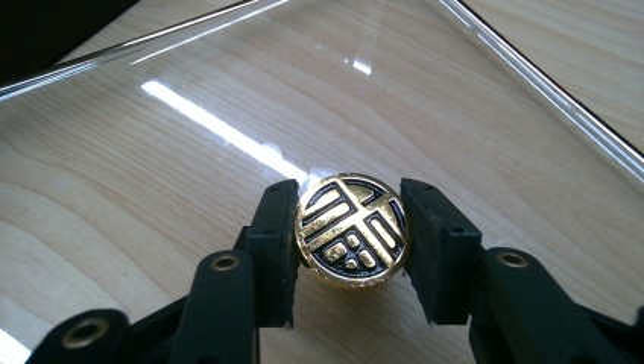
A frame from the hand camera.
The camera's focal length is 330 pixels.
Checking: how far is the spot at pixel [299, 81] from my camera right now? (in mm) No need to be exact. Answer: 158
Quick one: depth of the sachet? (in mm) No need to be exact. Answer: Not visible
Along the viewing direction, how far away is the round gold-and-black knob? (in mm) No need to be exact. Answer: 82
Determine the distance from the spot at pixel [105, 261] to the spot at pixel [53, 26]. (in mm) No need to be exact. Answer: 111
